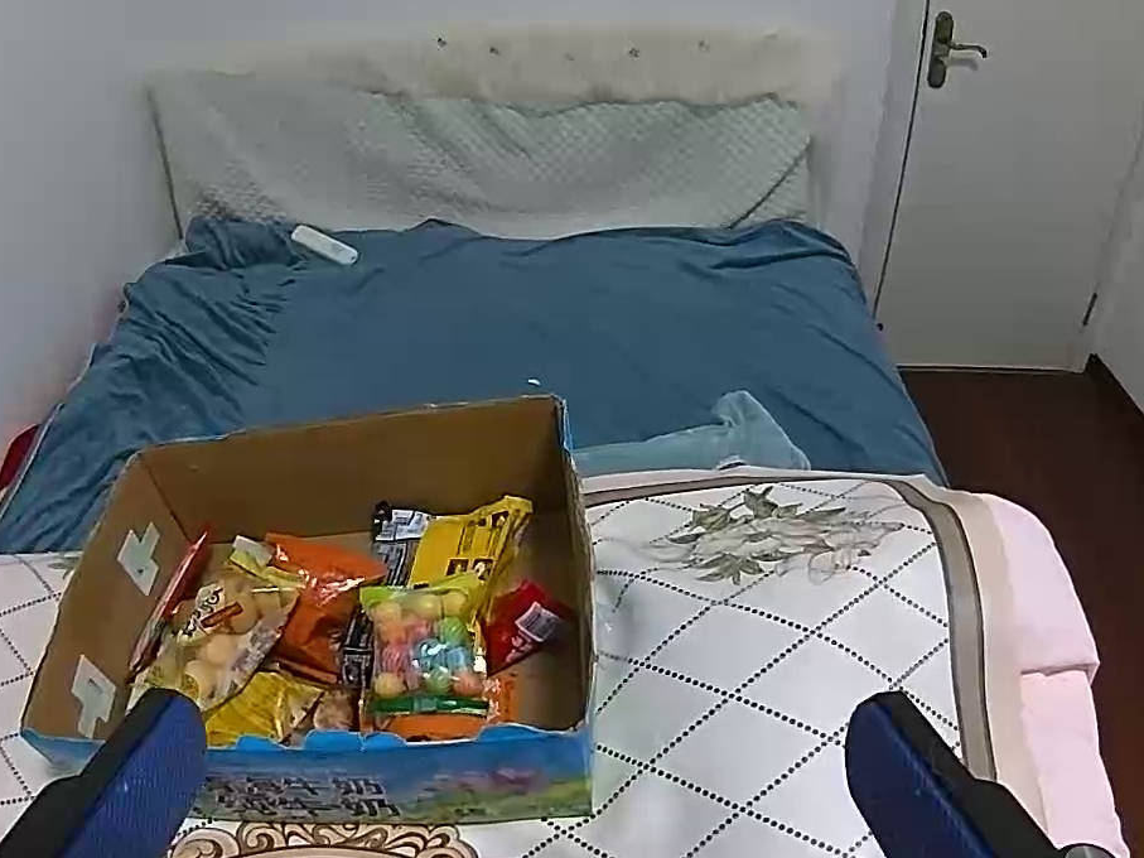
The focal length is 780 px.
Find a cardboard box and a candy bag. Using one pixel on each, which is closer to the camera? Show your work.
Cardboard box: pixel (293, 478), depth ≈ 56.7 cm
Candy bag: pixel (426, 644), depth ≈ 44.8 cm
Depths: 44.8 < 56.7
Answer: candy bag
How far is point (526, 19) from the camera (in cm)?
145.9
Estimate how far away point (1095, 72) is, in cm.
139.7
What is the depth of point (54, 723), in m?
0.410
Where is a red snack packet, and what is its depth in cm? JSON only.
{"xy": [525, 616], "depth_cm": 47.6}
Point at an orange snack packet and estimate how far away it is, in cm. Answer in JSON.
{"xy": [328, 570], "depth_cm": 50.0}
